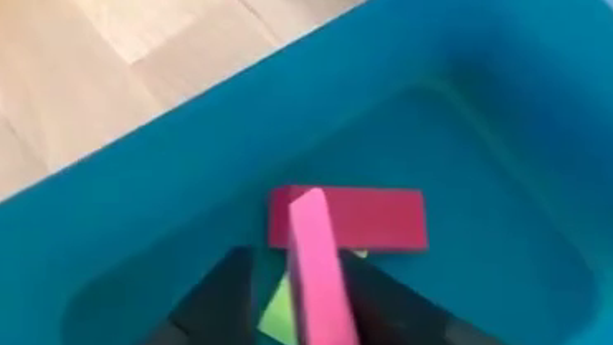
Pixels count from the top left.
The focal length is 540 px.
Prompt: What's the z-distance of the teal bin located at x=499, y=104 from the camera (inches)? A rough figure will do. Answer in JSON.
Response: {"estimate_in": 8}

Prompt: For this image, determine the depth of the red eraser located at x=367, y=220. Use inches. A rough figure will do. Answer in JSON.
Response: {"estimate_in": 7}

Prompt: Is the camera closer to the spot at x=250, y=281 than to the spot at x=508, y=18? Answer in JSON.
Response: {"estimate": true}

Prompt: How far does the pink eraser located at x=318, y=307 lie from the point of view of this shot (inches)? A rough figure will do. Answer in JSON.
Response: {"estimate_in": 3}

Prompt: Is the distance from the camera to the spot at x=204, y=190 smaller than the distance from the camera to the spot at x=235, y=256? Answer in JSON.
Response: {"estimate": false}

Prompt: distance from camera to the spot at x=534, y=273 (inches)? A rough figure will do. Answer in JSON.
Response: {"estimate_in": 8}

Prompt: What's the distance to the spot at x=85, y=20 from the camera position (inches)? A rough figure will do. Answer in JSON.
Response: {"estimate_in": 8}

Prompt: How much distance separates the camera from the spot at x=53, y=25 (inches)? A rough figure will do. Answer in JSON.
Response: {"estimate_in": 8}

